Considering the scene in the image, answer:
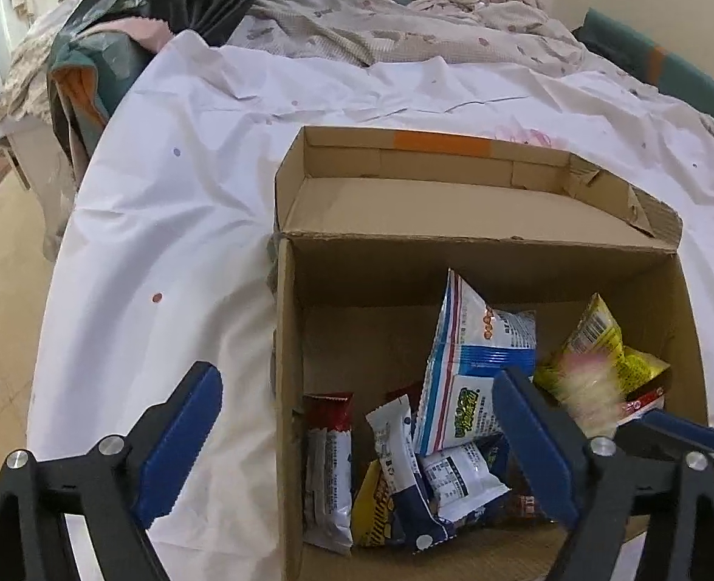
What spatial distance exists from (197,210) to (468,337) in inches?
11.89

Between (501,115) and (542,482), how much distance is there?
2.028 feet

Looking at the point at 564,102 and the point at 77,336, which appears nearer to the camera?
the point at 77,336

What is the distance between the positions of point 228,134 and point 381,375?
0.342m

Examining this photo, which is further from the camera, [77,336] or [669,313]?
[77,336]

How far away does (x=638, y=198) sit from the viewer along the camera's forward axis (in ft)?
0.824

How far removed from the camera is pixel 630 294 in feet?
0.852

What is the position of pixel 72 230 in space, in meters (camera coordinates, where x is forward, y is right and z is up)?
(0.284, -0.278, 0.054)

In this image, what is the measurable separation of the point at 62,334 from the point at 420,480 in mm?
302

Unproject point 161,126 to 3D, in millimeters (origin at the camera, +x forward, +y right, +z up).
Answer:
(355, -224, 184)

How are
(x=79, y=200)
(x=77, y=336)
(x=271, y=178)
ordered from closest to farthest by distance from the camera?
(x=77, y=336)
(x=79, y=200)
(x=271, y=178)

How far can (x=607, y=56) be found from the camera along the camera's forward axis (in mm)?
913

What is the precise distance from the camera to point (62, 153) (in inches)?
19.43

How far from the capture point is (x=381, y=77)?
66.6cm

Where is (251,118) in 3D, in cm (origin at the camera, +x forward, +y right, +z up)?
(45.5, -14.3, 23.1)

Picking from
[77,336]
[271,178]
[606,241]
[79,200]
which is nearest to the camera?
[606,241]

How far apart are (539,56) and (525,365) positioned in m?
0.926

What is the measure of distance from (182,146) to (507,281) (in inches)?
14.21

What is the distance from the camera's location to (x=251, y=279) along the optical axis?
327 millimetres

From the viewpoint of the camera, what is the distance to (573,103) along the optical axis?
1.971ft

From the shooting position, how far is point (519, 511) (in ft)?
0.677

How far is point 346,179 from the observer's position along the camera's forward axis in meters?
0.323

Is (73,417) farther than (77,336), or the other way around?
(77,336)
